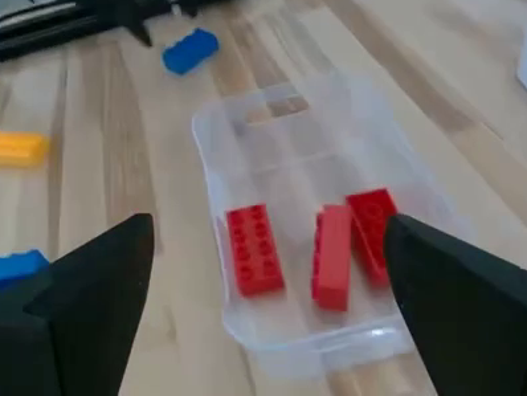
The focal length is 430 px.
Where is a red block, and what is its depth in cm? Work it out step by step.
Position in the image: (252, 237)
Endpoints: (243, 208), (262, 291)
Size in the image = sqrt((262 - 243)**2 + (291 - 208)**2) = 85 px
Physical size ~ 6.3 cm
Depth = focal length * physical size / size in the image = 430 * 6.3 / 85 = 31.9 cm
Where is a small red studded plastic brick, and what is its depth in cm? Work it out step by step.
Position in the image: (372, 204)
Endpoints: (370, 193), (383, 286)
Size in the image = sqrt((383 - 370)**2 + (286 - 193)**2) = 94 px
Physical size ~ 6.6 cm
Depth = focal length * physical size / size in the image = 430 * 6.6 / 94 = 30.2 cm
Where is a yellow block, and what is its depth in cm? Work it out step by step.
Position in the image: (13, 148)
Endpoints: (14, 166), (15, 133)
Size in the image = sqrt((15 - 14)**2 + (166 - 133)**2) = 33 px
Physical size ~ 3.5 cm
Depth = focal length * physical size / size in the image = 430 * 3.5 / 33 = 45.6 cm
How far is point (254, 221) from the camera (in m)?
0.321
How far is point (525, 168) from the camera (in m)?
0.339
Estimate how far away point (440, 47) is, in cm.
46.4
